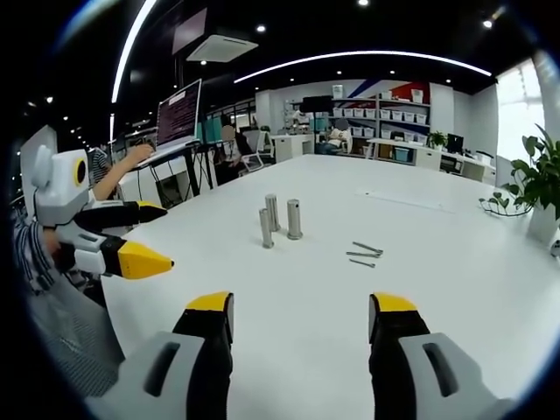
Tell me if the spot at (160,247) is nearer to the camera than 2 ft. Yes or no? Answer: yes
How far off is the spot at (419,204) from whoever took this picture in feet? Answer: 1.3 ft
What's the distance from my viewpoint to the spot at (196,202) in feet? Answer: 1.6 ft
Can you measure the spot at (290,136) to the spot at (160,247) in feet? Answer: 11.9 ft
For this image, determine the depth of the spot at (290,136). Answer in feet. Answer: 11.5 ft
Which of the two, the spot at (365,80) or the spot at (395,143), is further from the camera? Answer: the spot at (365,80)
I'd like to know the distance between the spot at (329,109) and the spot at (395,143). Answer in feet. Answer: 5.2 ft
